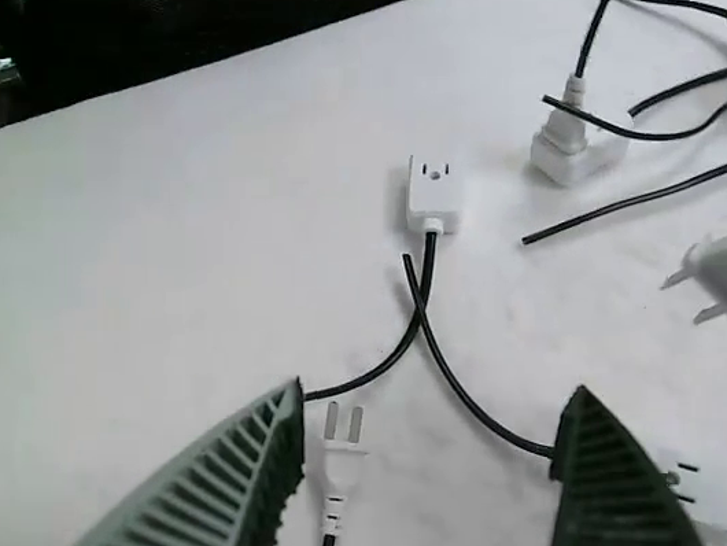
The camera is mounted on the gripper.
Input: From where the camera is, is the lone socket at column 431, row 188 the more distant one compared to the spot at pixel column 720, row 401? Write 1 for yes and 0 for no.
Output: 1
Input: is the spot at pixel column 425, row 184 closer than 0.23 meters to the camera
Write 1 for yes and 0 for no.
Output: 0
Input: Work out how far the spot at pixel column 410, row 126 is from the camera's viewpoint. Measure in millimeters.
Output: About 395 millimeters
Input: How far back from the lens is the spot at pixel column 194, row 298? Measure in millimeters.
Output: About 337 millimeters
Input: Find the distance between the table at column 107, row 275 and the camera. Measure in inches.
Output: About 14.0 inches
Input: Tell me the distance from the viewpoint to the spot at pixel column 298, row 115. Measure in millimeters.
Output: About 418 millimeters
